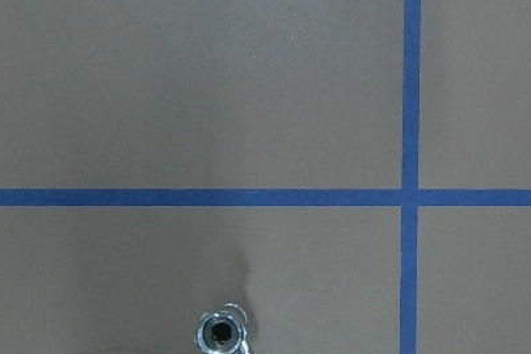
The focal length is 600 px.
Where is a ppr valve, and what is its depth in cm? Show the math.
Location: (223, 329)
Edges: (199, 348), (247, 339)
Size in pixels = sqrt((247 - 199)^2 + (348 - 339)^2) = 49 px
Physical size ≈ 2.4 cm
Distance = focal length * physical size / size in pixels = 600 * 2.4 / 49 = 29.4 cm
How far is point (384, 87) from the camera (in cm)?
35.9
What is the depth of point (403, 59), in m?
0.36
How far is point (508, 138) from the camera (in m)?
0.36
